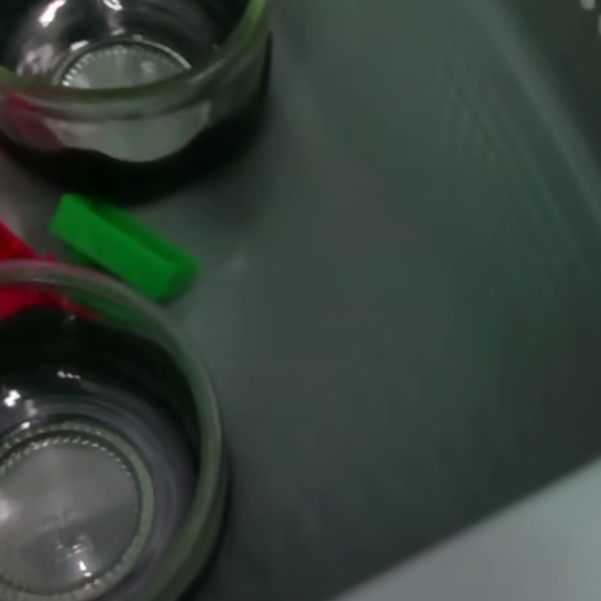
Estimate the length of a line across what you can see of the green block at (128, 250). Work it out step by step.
Physical size ≈ 3.5 cm
Edge pixels: (54, 213), (190, 282)
Apparent size = √((190 − 54)² + (282 − 213)²) = 153 px
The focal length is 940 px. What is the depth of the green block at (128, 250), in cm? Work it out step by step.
Distance = focal length × physical size / apparent size = 940 × 3.5 / 153 = 21.5 cm
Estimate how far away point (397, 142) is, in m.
0.259
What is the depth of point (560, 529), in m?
0.070
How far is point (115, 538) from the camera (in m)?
0.203
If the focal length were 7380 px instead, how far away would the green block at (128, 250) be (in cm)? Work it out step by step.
Distance = focal length × physical size / apparent size = 7380 × 3.5 / 153 = 168.8 cm
